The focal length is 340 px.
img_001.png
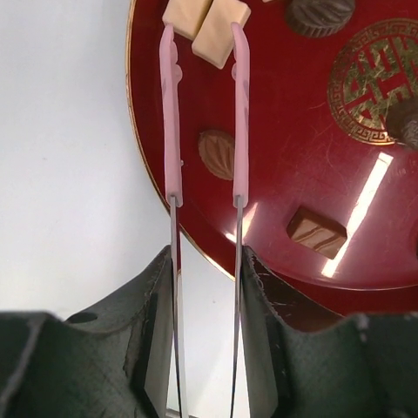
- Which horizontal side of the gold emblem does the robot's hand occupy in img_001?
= left
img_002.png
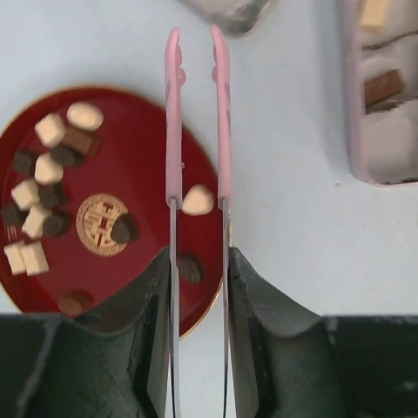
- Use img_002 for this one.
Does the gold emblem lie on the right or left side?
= left
